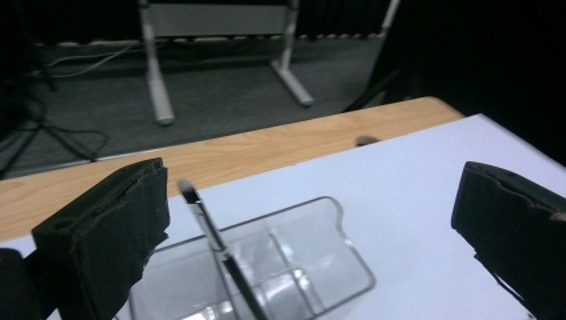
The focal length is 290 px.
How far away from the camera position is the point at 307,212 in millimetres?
196

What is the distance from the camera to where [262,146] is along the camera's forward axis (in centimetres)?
40.8

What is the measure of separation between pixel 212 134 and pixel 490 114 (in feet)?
3.77

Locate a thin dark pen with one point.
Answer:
[218, 251]

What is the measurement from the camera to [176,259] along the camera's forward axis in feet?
0.74

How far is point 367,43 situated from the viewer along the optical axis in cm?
245.6

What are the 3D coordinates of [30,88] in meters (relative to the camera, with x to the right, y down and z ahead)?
(-1.220, -0.346, 1.387)

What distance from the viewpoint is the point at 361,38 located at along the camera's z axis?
249.7 cm

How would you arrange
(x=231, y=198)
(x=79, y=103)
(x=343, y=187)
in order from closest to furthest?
(x=231, y=198), (x=343, y=187), (x=79, y=103)

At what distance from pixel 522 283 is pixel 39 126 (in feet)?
5.24

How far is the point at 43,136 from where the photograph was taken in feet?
3.89

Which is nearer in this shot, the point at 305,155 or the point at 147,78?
the point at 305,155

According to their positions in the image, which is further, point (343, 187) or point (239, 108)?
point (239, 108)

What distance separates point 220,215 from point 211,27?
1446mm

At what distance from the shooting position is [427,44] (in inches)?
51.75

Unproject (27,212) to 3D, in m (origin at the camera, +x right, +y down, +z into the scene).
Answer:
(-0.251, 0.052, 0.283)

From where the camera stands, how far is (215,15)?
1458 millimetres

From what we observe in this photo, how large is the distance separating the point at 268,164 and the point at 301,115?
1.21m
